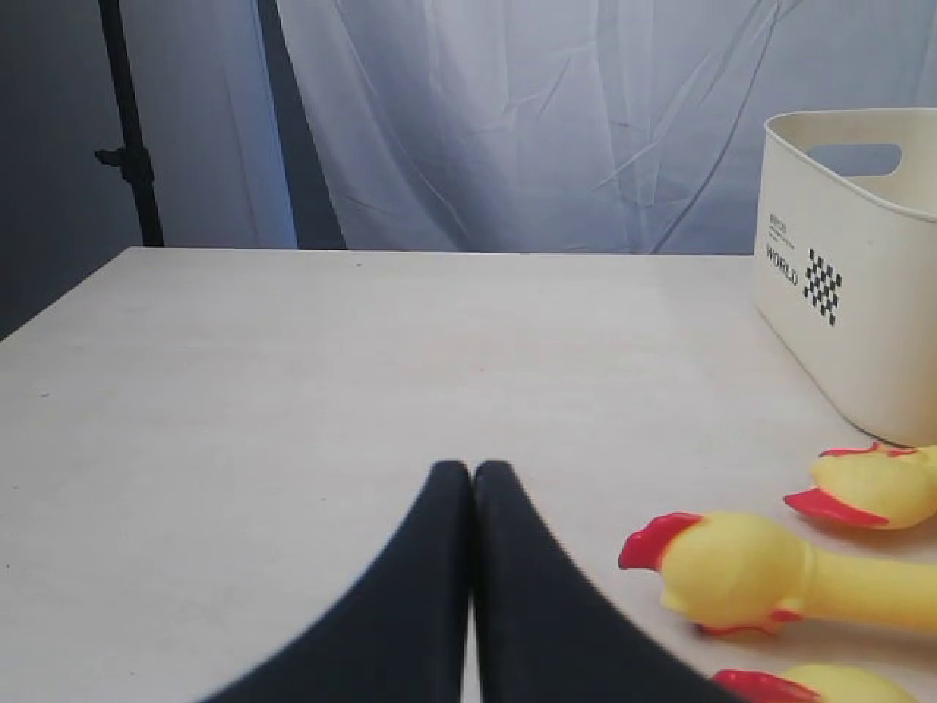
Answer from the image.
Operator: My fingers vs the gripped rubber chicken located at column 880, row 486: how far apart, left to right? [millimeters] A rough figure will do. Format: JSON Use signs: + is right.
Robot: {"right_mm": 196}
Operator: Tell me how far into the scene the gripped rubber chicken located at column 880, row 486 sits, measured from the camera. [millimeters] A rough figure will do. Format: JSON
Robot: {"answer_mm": 348}
